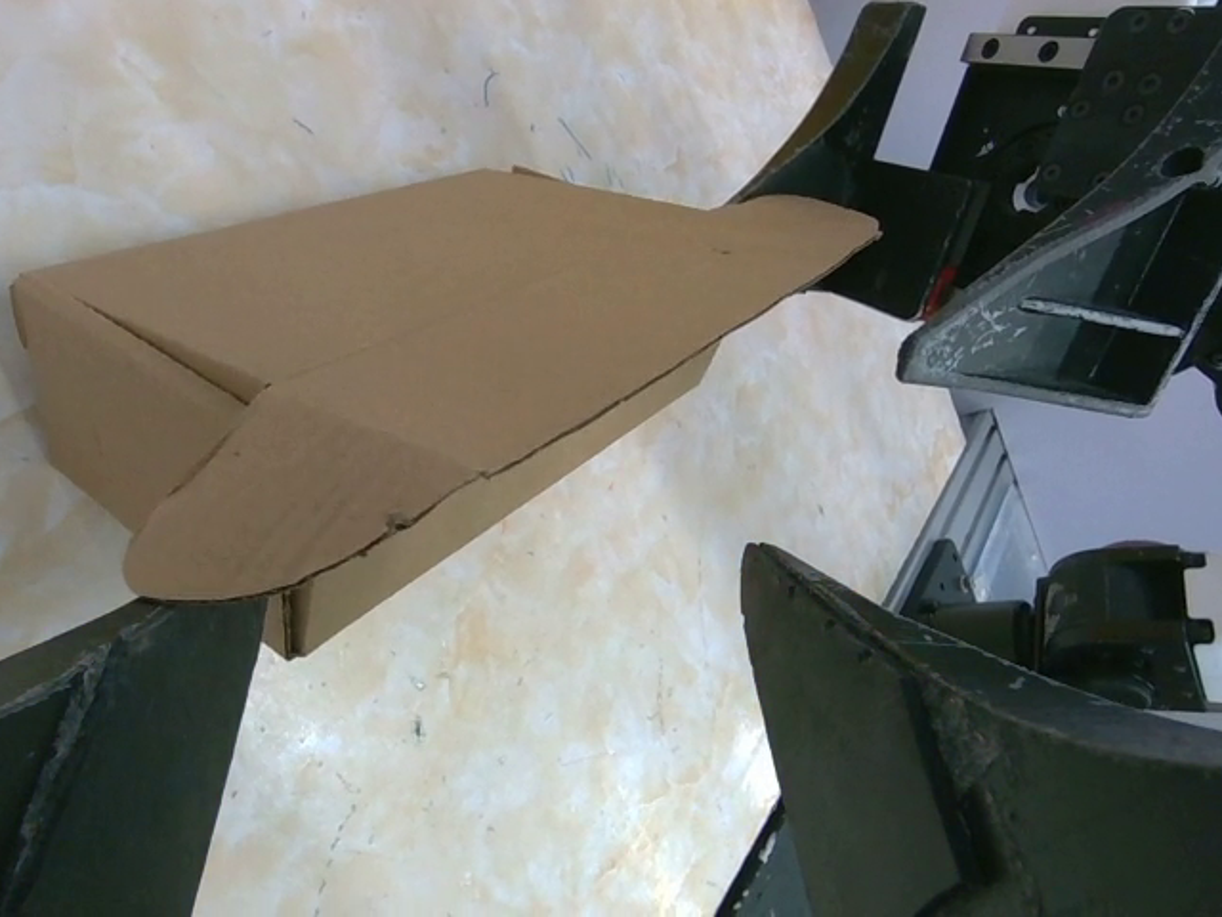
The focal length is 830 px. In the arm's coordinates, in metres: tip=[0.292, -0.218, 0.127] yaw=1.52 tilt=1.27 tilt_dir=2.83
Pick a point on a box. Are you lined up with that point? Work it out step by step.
Box: pixel (333, 373)
Spot straight below the gripper: (238, 620)
Error right in the image: about -0.032 m, ignoring height (the point only appears right of the landing spot because of the viewpoint)
Error up in the image: about 0.031 m
Image right, in the arm's axes = (cos(yaw), sin(yaw)) = (cos(1.52), sin(1.52)) = (0.051, 0.999)
Image up, in the arm's axes = (-sin(yaw), cos(yaw)) = (-0.999, 0.051)
Move = error right * image right + error up * image up = -0.032 * (0.051, 0.999) + 0.031 * (-0.999, 0.051) = (-0.033, -0.030) m
New position = tip + move = (0.292, -0.218) + (-0.033, -0.030) = (0.259, -0.248) m
Distance to move = sqrt((-0.033)^2 + (-0.030)^2) = 0.045 m
Lined up (within 0.02 m)? 0.045 >= 0.02, so no
